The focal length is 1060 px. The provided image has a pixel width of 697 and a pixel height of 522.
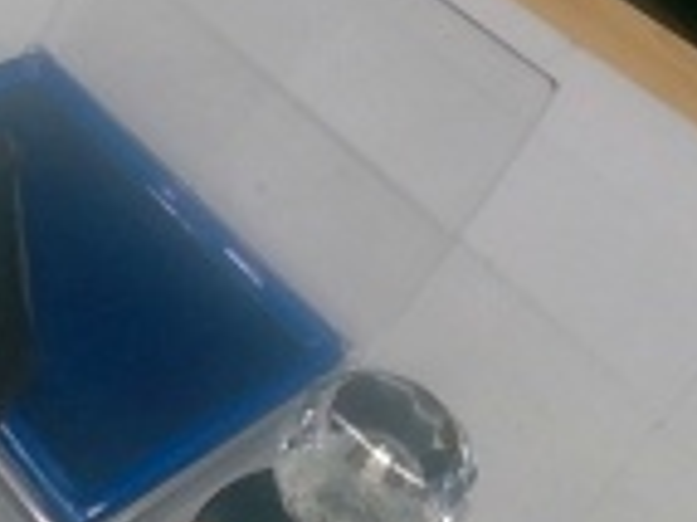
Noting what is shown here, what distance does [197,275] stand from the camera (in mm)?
269

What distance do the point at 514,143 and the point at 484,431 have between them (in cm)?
7.9

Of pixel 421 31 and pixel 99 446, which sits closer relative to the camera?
pixel 99 446

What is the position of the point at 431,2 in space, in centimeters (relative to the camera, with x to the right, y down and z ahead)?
(2.0, -6.2, 25.1)

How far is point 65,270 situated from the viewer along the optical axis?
0.259 metres

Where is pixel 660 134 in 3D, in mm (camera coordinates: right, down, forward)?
(121, -50, 410)

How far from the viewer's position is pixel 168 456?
23.2cm

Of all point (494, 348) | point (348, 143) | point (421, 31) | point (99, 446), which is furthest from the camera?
point (494, 348)

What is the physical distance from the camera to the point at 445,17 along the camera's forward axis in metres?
0.250

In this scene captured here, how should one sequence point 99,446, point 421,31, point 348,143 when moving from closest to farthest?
point 99,446 < point 421,31 < point 348,143

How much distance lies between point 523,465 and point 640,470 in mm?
35

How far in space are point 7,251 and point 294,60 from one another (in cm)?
19.4

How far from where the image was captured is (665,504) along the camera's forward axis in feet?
0.929

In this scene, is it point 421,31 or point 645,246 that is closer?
point 421,31

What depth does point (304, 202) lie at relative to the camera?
0.286 m

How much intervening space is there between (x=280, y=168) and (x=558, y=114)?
150 millimetres

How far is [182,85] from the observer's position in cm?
29.8

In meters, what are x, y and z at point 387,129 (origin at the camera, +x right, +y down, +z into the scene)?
(0.010, -0.034, 0.268)

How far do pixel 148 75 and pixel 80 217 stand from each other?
5.3 centimetres

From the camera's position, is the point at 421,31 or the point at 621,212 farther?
the point at 621,212

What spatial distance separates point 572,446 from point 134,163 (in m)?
0.140

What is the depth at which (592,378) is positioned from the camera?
12.12 inches

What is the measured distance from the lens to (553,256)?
13.40 inches
